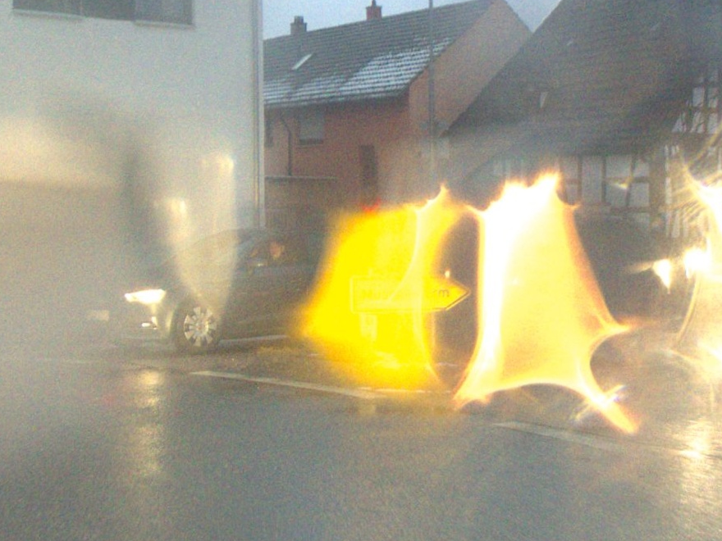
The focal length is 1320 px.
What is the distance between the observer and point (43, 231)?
21.5 meters

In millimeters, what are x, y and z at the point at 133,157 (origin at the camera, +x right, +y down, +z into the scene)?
(-4111, -1942, 23688)

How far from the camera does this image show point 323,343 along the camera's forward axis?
42.9 feet

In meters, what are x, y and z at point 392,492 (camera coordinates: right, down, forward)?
(0.17, 1.17, 7.45)

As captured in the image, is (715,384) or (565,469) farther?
(715,384)

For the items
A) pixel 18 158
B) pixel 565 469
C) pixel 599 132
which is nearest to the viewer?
pixel 565 469

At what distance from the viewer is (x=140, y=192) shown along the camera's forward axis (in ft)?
78.2

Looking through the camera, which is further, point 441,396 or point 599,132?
point 599,132

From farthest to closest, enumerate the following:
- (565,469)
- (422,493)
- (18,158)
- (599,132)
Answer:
(599,132) > (18,158) > (565,469) > (422,493)

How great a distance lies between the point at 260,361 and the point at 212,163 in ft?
40.1

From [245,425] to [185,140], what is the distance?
50.7 ft

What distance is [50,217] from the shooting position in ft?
70.2

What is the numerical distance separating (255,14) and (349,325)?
13.7 meters

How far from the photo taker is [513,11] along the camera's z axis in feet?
166

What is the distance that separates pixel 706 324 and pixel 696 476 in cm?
1068

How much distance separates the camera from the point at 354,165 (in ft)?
165

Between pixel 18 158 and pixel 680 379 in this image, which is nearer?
pixel 680 379

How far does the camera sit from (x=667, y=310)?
67.8 feet

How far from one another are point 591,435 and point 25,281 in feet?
48.1

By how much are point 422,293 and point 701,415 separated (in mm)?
3450

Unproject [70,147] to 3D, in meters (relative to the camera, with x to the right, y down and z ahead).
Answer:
(-5.06, -2.05, 22.78)

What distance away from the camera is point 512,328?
13300 millimetres

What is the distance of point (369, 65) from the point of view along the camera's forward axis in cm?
5193
